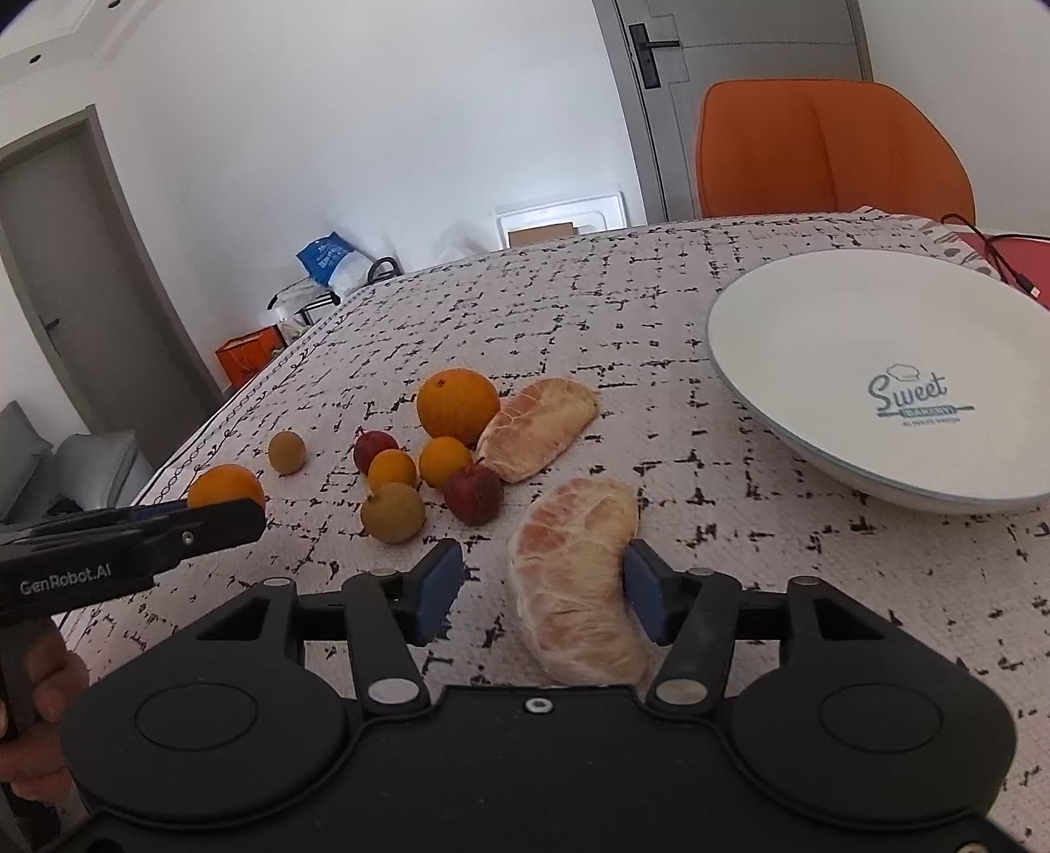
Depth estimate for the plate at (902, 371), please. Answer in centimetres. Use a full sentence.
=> The depth of the plate at (902, 371) is 19.3 cm.
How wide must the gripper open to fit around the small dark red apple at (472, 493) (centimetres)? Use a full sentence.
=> From the image, the width of the small dark red apple at (472, 493) is estimated at 2.5 cm.
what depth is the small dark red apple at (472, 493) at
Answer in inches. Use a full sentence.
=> Looking through the camera, the small dark red apple at (472, 493) is about 7.7 in away.
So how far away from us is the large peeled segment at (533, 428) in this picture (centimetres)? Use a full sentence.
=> From the lens, the large peeled segment at (533, 428) is about 22.1 cm away.
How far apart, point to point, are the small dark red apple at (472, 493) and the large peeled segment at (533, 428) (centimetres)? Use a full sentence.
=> The estimated distance from the large peeled segment at (533, 428) to the small dark red apple at (472, 493) is 4.4 cm.
